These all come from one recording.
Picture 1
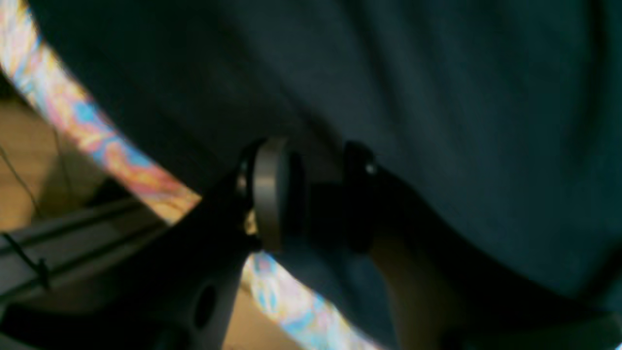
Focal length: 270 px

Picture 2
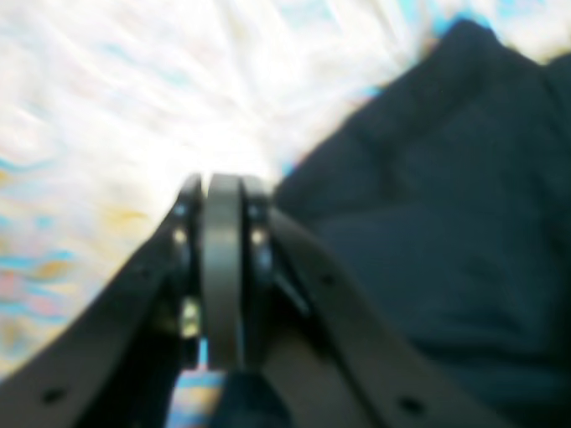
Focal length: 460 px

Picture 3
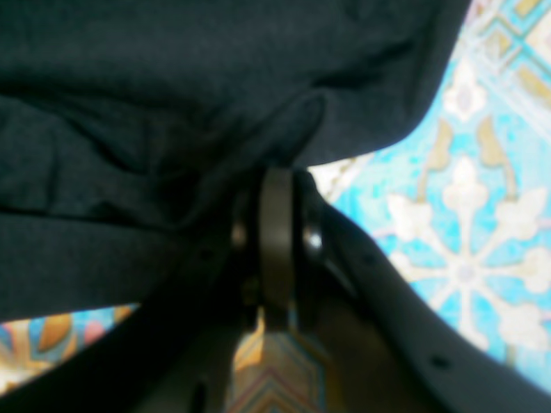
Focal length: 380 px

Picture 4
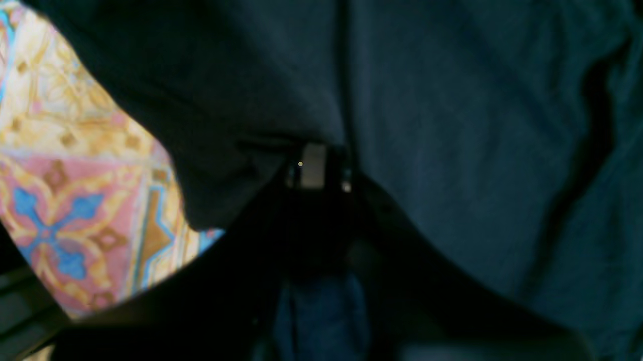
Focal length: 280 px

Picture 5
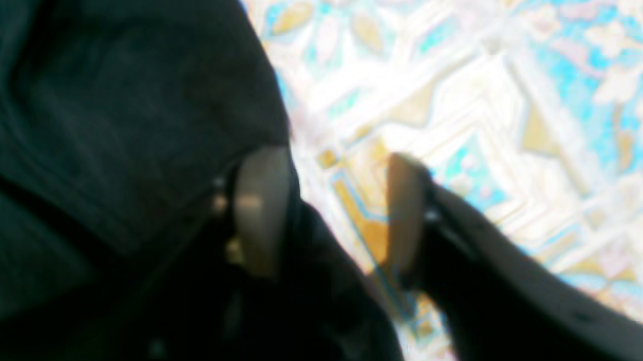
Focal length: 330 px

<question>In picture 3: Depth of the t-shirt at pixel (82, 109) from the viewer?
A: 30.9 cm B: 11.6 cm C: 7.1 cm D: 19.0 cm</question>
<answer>B</answer>
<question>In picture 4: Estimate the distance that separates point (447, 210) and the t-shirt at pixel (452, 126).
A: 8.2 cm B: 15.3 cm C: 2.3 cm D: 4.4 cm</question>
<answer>D</answer>
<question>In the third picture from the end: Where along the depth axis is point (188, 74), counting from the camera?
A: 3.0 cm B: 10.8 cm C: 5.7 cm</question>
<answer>B</answer>
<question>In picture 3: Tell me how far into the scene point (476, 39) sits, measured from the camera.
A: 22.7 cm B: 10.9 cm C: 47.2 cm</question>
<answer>B</answer>
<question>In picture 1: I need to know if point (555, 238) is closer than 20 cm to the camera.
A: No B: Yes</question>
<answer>B</answer>
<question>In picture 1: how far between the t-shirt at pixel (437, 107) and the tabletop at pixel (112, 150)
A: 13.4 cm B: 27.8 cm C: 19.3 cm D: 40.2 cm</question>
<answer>C</answer>
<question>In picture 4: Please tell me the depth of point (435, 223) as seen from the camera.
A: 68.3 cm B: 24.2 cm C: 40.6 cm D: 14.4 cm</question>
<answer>D</answer>
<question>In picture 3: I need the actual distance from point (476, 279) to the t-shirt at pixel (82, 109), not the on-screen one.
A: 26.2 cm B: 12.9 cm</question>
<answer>B</answer>
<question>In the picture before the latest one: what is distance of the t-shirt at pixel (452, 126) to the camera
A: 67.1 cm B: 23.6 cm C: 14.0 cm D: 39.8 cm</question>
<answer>C</answer>
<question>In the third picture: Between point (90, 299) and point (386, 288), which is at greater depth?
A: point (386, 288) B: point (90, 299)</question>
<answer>B</answer>
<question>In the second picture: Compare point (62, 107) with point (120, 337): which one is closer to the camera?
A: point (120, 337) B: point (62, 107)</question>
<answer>A</answer>
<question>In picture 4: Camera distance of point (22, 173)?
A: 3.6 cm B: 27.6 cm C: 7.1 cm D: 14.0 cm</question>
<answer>D</answer>
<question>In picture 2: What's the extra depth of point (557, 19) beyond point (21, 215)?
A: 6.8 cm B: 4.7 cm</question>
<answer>B</answer>
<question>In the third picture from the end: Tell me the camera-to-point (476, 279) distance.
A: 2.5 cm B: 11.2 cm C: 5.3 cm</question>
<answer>B</answer>
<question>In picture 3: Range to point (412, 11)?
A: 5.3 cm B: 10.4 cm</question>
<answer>B</answer>
